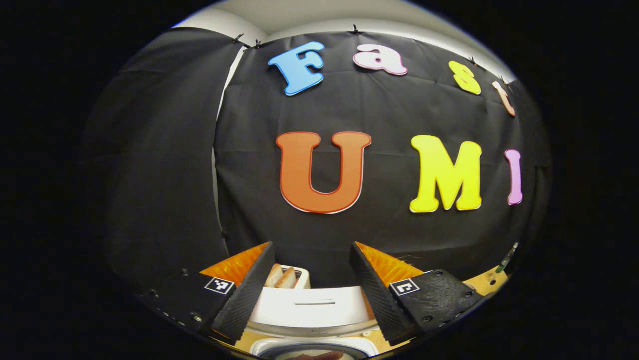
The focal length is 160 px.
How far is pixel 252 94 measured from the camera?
526 millimetres

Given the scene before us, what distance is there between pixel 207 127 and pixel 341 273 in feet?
2.680

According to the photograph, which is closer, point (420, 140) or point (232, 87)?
point (420, 140)

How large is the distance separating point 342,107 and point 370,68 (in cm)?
23.6

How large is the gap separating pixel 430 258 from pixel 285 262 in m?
0.542

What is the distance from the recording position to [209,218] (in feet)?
1.666

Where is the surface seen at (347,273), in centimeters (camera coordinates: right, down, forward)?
(10.0, 36.9, 48.4)

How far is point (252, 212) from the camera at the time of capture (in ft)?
1.749

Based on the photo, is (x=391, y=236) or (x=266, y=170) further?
(x=266, y=170)

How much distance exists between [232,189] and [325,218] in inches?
14.33

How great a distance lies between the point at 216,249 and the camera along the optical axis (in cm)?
51.4

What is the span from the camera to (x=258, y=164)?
0.531m

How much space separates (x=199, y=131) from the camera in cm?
46.2

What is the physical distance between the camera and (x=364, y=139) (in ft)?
1.525

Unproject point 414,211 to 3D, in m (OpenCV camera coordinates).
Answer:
(0.305, 0.105, 0.442)

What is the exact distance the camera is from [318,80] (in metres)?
0.475

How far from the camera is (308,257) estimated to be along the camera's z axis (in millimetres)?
503

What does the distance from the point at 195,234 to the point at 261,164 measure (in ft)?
1.364

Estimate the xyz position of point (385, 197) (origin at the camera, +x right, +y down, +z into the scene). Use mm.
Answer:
(204, 50, 461)

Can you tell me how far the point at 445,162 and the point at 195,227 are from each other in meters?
0.935

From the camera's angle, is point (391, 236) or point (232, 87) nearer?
point (391, 236)
